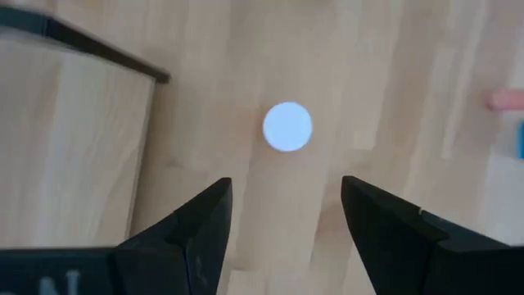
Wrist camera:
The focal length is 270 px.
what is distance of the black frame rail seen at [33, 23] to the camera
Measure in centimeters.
11.9
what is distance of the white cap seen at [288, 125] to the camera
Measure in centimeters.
24.0
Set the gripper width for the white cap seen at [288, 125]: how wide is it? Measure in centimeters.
4.5
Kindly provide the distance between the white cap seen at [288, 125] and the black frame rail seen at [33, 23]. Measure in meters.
0.179
